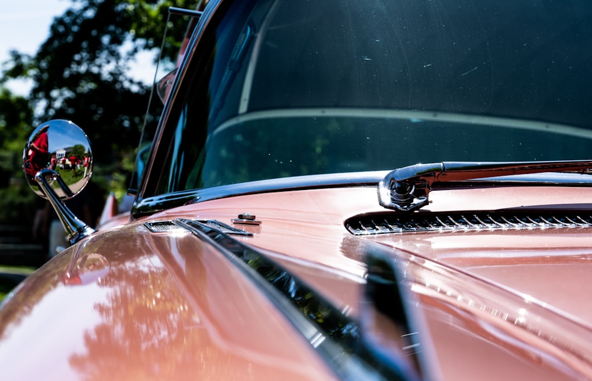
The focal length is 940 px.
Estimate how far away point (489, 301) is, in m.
0.92
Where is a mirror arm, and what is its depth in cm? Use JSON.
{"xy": [61, 207], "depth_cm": 143.3}
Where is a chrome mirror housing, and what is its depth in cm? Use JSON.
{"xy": [59, 169], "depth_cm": 142.2}
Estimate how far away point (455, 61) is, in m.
1.33
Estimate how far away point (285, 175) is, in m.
1.31
